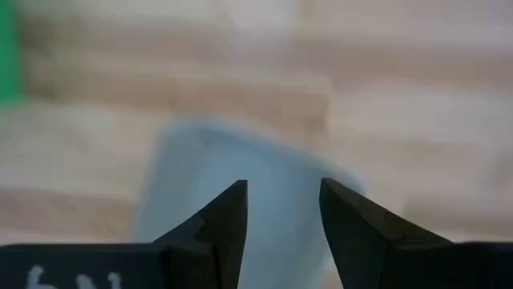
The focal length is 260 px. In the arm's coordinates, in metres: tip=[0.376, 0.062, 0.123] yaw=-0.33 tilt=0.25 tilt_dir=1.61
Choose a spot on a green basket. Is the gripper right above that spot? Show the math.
Green basket: pixel (10, 48)
Spot straight below the gripper: (283, 147)
Gap right in the picture: about -0.251 m
Gap up in the picture: about 0.090 m
Picture right, in the arm's axes = (cos(yaw), sin(yaw)) = (cos(-0.33), sin(-0.33)) = (0.946, -0.324)
Picture up, in the arm's axes = (-sin(yaw), cos(yaw)) = (0.324, 0.946)
Move = gap right * picture right + gap up * picture up = -0.251 * (0.946, -0.324) + 0.090 * (0.324, 0.946) = (-0.208, 0.166) m
Goal = tip + move = (0.376, 0.062) + (-0.208, 0.166) = (0.168, 0.228) m
Length of the move = sqrt((-0.208)^2 + 0.166^2) = 0.266 m
Lined up (within 0.02 m)? 0.266 >= 0.02, so no
